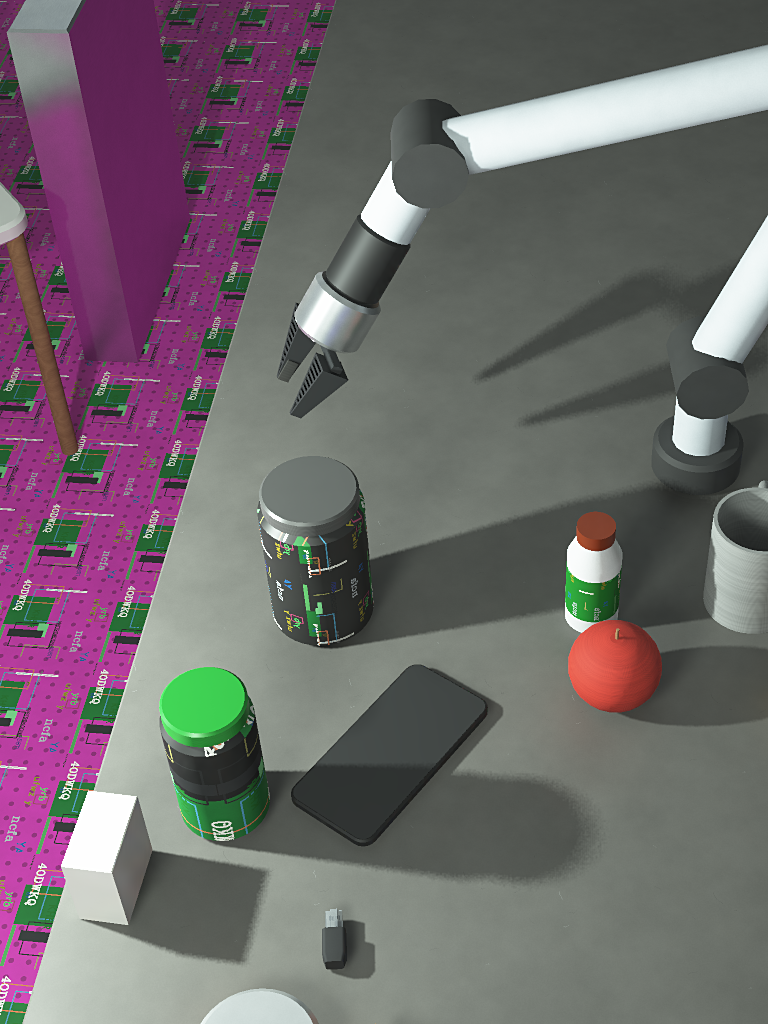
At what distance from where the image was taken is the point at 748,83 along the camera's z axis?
3.803ft

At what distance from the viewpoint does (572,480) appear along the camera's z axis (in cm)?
142.9

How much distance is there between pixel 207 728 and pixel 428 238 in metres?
0.754

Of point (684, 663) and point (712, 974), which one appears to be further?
point (684, 663)

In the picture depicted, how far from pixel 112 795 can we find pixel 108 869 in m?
0.060

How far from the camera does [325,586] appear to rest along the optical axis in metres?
1.254

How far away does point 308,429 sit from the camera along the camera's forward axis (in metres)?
1.494

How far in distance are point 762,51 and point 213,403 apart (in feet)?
2.003

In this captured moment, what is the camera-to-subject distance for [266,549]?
1253 millimetres

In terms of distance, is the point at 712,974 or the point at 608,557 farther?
the point at 608,557

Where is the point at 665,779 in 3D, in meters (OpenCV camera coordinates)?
(0.209, 0.199, 1.203)

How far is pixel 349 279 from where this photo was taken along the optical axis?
129.3cm

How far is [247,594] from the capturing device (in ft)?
4.445

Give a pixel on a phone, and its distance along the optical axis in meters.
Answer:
(389,754), 1.222 meters

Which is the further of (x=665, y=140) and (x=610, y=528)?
(x=665, y=140)

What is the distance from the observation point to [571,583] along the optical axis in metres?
1.276

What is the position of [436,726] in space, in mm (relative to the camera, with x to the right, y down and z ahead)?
(40, 164, 1238)

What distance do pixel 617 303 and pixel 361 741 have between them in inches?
22.99
